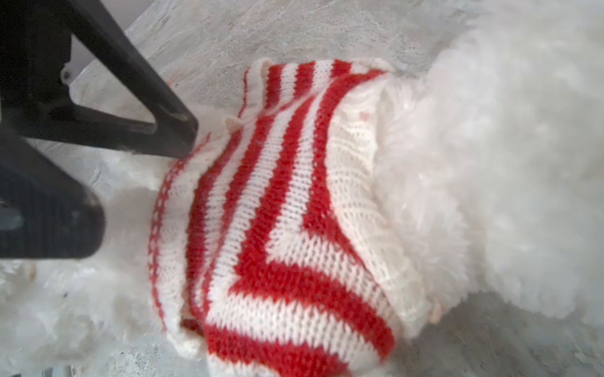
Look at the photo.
please estimate depth for the spot at (479, 347)
Round it.
Answer: Around 14 cm.
Depth reading at the spot at (598, 57)? Round it.
Answer: The camera is 7 cm from the spot at (598, 57).
Compute the depth of the spot at (413, 185) in camera coordinates. Round it.
Answer: I'd estimate 9 cm.
Is the spot at (589, 151) further away from the camera than the spot at (420, 83)?
Answer: no
Is the spot at (76, 31) set back farther from the camera than the spot at (202, 71)?
Answer: no
